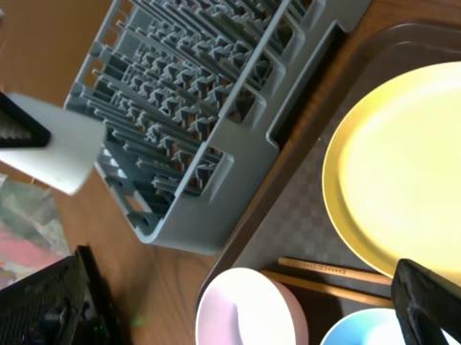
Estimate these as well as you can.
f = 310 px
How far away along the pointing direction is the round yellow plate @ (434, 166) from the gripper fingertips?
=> 17.0 cm
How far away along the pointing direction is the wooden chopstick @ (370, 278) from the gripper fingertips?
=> 13.6 cm
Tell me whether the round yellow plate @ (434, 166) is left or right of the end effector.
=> right
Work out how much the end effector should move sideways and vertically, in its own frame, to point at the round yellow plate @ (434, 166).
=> 16.8 cm right, then 3.4 cm down
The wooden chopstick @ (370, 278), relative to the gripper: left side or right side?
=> right
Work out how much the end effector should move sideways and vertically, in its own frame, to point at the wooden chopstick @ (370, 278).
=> 11.8 cm right, then 12.7 cm down
